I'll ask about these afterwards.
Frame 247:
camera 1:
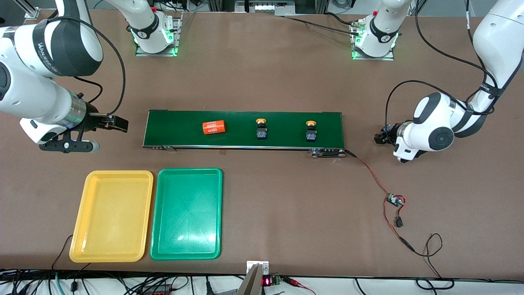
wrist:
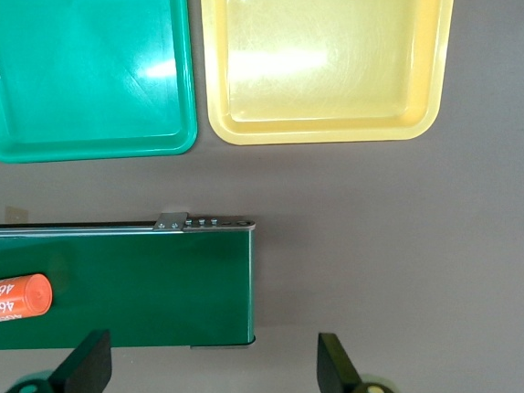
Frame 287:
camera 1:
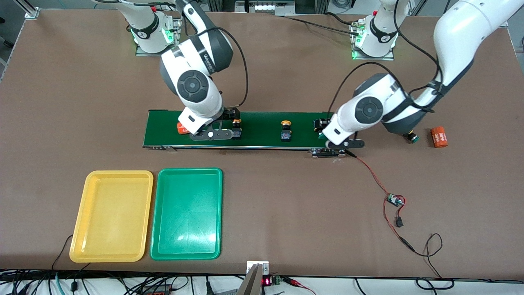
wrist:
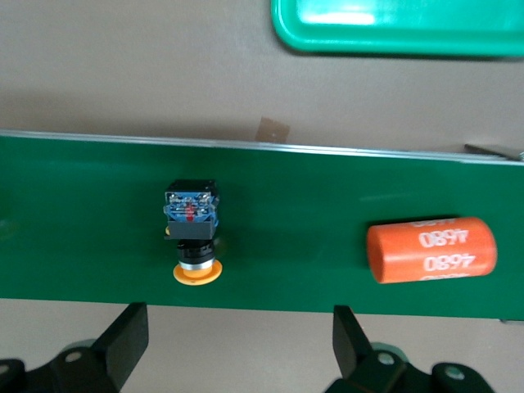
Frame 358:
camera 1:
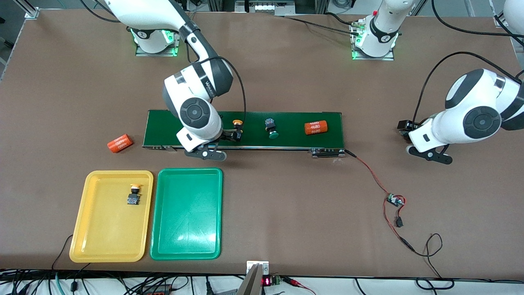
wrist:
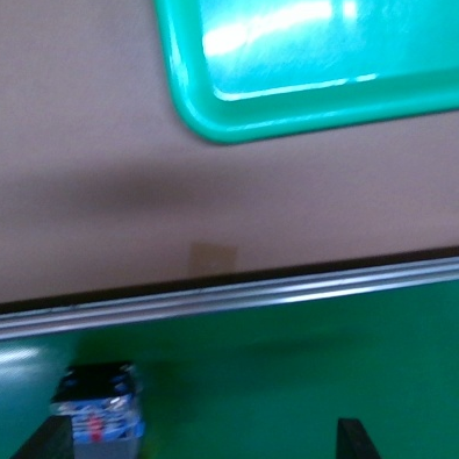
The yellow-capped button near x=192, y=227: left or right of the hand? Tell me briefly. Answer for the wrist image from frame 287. Left.
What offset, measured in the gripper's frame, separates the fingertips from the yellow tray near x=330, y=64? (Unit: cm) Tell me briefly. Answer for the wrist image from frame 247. Should be 12.0 cm to the right, 20.3 cm up and 27.4 cm forward.
